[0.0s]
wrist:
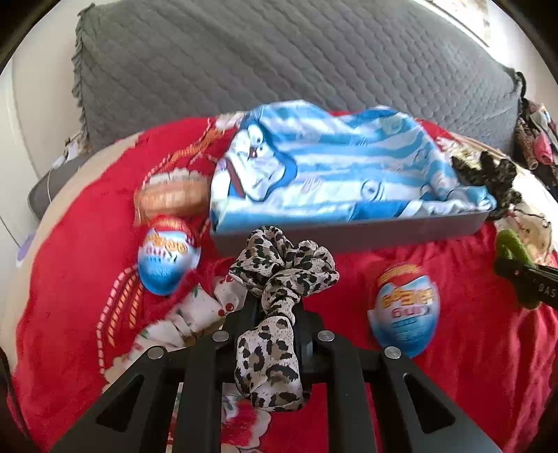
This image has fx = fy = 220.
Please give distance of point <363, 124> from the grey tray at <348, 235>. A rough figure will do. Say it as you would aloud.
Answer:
Twenty-four centimetres
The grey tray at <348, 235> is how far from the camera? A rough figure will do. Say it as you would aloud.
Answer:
Sixteen centimetres
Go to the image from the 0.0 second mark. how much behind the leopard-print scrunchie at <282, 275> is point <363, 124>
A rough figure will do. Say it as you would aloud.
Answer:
Nineteen centimetres
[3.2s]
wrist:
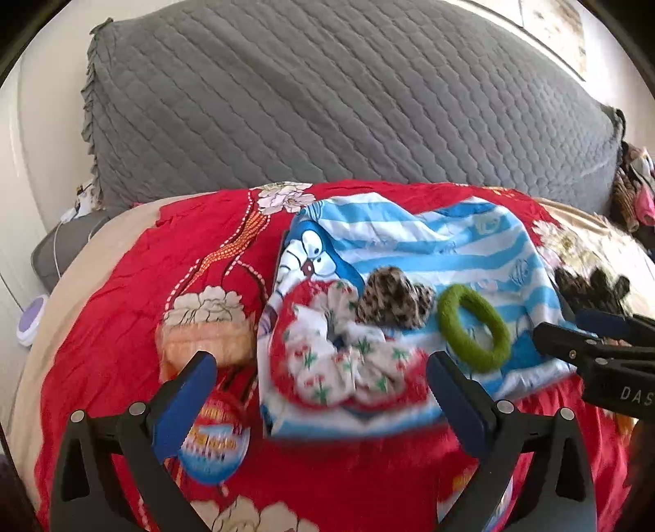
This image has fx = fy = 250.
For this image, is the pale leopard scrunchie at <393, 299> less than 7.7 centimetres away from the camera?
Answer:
No
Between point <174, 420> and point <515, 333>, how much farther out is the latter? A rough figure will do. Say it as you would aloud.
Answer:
Thirteen centimetres
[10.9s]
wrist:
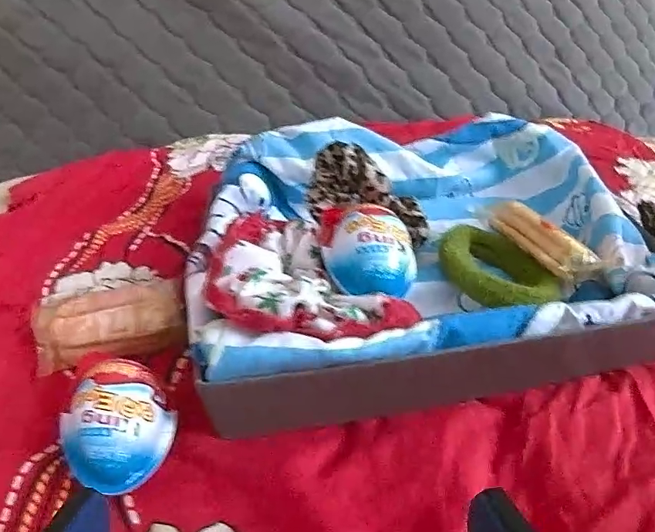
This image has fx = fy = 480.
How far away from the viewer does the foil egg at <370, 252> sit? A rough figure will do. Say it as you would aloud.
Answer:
Twenty-four centimetres
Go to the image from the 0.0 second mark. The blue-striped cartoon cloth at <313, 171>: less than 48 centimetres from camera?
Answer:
Yes
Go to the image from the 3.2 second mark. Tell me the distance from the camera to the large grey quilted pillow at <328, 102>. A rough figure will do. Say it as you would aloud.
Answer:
Forty-three centimetres
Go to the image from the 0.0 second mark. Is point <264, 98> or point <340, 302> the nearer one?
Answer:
Point <340, 302>
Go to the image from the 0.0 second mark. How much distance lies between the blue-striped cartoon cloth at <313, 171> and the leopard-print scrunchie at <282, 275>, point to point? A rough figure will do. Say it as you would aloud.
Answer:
Nineteen centimetres
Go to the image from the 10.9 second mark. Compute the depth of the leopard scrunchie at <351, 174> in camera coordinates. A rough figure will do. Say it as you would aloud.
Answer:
Twenty-nine centimetres
